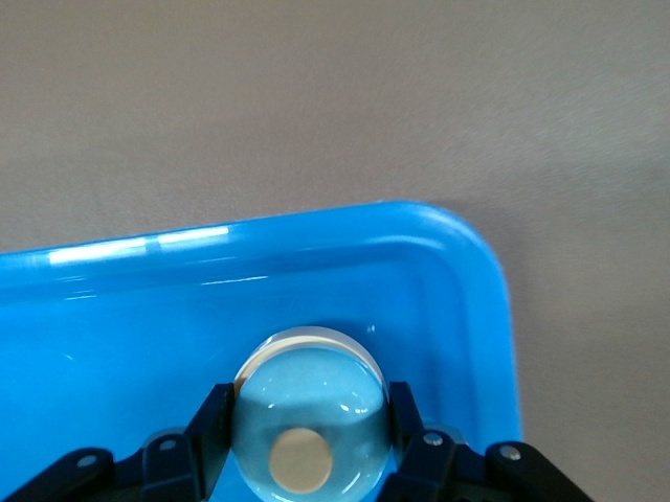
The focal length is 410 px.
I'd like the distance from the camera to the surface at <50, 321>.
19.4 cm
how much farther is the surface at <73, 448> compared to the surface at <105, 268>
4.6 cm
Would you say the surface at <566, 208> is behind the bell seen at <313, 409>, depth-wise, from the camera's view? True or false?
True
